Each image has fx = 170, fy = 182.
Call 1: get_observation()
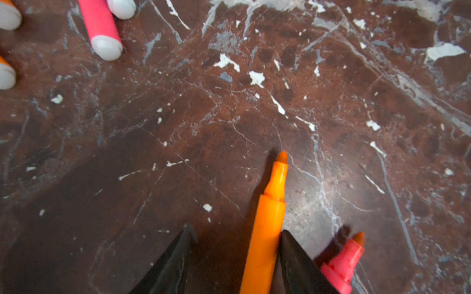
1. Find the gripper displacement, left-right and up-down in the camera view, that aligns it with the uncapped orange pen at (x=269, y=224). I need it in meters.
right 0.020; up 0.012
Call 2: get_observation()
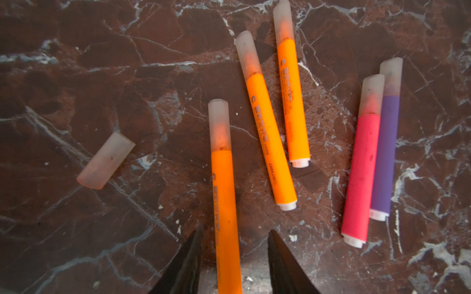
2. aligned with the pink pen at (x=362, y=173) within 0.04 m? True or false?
False.
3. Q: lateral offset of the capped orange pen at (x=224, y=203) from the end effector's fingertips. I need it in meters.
left 0.006
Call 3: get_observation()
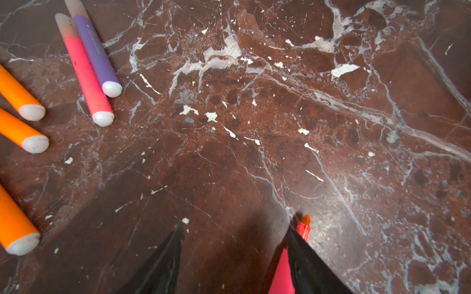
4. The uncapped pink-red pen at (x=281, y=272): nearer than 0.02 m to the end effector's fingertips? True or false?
False.
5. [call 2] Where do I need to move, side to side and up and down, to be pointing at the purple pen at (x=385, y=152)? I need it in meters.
right 0.123; up 0.024
